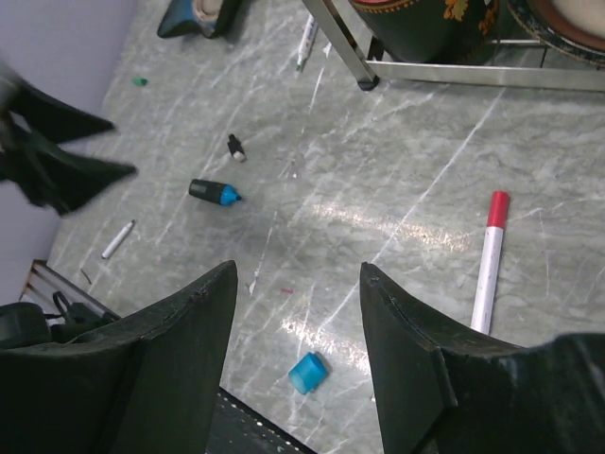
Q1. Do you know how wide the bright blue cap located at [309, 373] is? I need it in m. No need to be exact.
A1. 0.03 m

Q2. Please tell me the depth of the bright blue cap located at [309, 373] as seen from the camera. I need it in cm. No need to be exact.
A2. 35 cm

